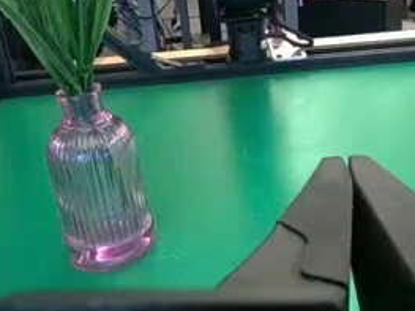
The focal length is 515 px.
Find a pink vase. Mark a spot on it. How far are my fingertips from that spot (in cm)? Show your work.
Where the fingertips would meet: pixel (335, 188), depth ~ 10.9 cm
Pink vase: pixel (101, 196), depth ~ 34.9 cm
Ahead = object depth - fingertip depth = 34.9 - 10.9 = 24.0 cm
Right of the fingertips ~ -13.6 cm
Down from the fingertips ~ 4.7 cm
Straight-line distance = sqrt(ahead**2 + right**2 + down**2) = sqrt(24.0**2 + (-13.6)**2 + 4.7**2) = 28.0 cm
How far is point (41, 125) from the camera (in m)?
0.630
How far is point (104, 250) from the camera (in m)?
0.361
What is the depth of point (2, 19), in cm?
73.2
